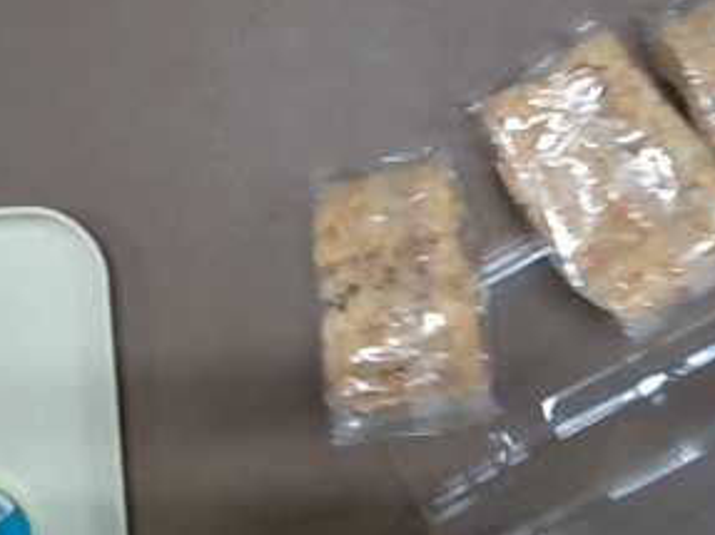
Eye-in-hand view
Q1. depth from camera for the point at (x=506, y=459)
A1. 42.3 cm

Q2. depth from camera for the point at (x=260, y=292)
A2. 42.3 cm

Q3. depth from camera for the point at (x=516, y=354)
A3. 42.0 cm

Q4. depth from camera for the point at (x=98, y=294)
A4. 42.2 cm

